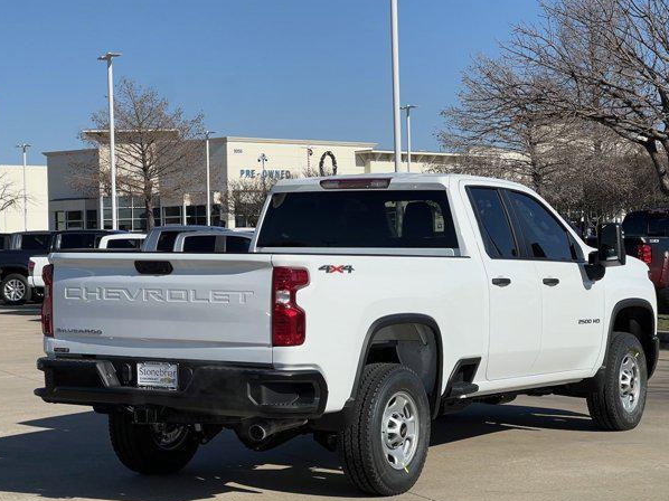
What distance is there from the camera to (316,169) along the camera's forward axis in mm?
77718

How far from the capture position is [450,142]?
134 ft

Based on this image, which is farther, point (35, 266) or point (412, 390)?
point (35, 266)

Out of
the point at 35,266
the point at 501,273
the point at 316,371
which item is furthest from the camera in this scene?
the point at 35,266

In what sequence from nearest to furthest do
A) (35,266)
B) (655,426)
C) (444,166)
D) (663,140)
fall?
(655,426) → (663,140) → (35,266) → (444,166)

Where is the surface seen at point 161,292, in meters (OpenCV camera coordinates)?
(-1.05, 0.25, 6.89)

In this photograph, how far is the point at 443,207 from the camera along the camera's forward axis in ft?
27.0

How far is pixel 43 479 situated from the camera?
317 inches

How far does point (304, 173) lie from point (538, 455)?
70.7 metres

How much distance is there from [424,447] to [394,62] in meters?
19.5

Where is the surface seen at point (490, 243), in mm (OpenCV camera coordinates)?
(1135, -53, 8295)

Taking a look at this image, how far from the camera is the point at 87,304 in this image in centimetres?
723

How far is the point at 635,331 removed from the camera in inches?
407

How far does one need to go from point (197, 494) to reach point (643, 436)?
399 centimetres

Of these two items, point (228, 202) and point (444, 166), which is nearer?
point (444, 166)

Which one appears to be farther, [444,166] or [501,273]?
[444,166]

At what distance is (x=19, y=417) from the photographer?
434 inches

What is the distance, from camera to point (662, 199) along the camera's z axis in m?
56.2

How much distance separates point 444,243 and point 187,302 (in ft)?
7.22

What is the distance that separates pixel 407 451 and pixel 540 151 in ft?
120

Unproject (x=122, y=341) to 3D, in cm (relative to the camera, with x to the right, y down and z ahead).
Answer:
(-132, 57, 708)

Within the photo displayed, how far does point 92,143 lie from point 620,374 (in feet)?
165

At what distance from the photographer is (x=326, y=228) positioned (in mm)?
8640
